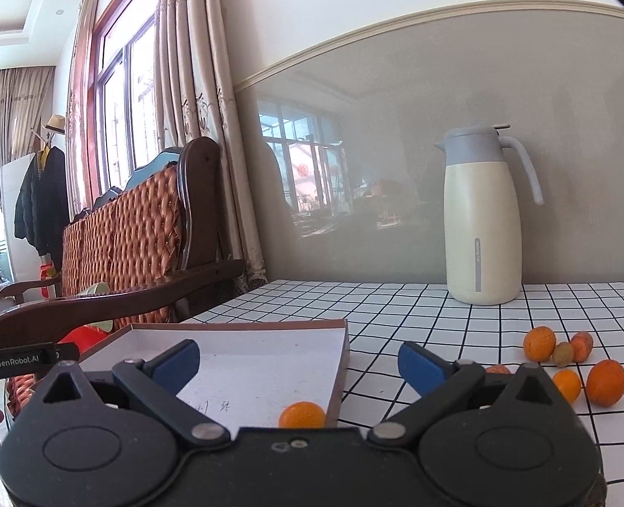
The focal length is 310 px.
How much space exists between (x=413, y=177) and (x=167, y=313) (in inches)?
24.47

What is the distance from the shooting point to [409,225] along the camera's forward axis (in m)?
0.59

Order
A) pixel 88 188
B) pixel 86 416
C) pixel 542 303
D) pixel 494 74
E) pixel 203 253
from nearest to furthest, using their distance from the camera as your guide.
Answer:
pixel 86 416 < pixel 542 303 < pixel 494 74 < pixel 203 253 < pixel 88 188

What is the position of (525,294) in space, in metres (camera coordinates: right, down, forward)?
(0.351, 0.061, 0.415)

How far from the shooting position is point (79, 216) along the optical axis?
1.42m

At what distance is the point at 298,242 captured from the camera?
0.75 m

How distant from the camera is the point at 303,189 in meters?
0.72

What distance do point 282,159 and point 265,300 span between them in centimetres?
34.7

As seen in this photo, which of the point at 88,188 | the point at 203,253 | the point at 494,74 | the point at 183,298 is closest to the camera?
the point at 494,74

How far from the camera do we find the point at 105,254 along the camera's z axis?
3.250ft

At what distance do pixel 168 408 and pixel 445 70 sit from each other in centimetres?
64.8

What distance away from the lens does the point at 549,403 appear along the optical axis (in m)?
0.06

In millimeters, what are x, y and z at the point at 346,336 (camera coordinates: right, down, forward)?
(35, 83, 304)

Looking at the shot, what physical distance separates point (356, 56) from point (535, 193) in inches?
18.14

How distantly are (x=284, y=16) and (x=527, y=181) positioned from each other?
2.341ft

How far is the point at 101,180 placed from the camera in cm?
166.7

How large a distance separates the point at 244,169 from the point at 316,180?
0.20 metres

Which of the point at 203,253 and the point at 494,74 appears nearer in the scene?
the point at 494,74

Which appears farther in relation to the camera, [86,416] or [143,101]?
[143,101]

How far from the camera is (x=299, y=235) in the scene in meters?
0.75

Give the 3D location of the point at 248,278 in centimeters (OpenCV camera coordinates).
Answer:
(-16.7, 6.5, 80.0)

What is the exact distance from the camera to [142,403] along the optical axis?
60 mm

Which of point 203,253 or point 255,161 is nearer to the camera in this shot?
point 203,253
